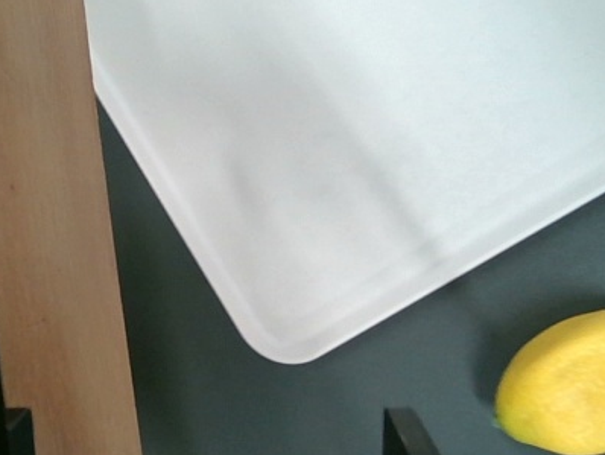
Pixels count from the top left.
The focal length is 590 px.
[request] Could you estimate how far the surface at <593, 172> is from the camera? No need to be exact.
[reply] 0.31 m
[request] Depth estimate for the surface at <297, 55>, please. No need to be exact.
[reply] 0.34 m
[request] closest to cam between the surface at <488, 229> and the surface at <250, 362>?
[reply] The surface at <488, 229>
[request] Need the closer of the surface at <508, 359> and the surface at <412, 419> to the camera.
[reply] The surface at <412, 419>
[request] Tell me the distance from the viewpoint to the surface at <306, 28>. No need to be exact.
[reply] 0.34 m
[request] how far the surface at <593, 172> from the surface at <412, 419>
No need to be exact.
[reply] 0.22 m
